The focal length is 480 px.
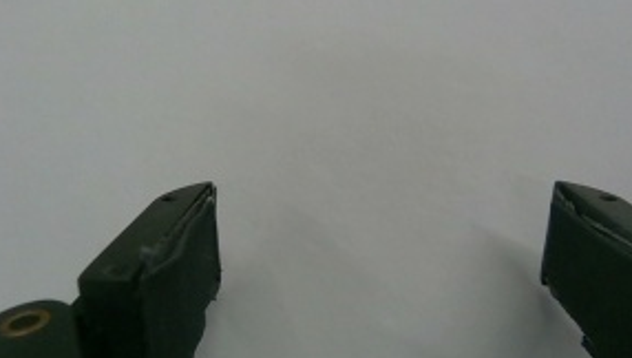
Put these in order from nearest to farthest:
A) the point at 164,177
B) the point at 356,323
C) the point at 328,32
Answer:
the point at 356,323 → the point at 164,177 → the point at 328,32

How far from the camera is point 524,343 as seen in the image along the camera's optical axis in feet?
0.336

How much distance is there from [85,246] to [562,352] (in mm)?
111

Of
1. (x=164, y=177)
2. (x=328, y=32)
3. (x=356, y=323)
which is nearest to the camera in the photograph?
(x=356, y=323)

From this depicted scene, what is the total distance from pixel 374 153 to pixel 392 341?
4.8cm

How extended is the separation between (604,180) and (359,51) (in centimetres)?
7.7

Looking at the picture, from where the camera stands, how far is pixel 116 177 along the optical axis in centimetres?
12.7

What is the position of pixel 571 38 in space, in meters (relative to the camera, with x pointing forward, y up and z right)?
(0.148, 0.044, 0.081)

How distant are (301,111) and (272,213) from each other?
0.105ft

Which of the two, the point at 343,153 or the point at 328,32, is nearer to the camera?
the point at 343,153

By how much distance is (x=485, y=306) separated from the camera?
0.107 metres

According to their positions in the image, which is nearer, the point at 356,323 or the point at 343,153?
the point at 356,323

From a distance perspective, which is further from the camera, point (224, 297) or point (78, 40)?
point (78, 40)

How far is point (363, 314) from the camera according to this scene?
0.349ft

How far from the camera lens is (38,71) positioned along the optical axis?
149 mm

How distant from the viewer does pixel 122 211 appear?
122mm

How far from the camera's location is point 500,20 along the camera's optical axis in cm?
15.1

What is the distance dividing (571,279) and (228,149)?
8.7 cm

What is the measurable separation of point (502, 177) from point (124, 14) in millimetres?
128

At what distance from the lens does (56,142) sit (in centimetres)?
13.5

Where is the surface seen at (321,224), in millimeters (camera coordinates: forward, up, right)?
(117, -11, 1)

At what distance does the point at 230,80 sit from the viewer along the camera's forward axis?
0.142 meters

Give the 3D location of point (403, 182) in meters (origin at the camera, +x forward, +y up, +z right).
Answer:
(0.123, -0.001, 0.023)
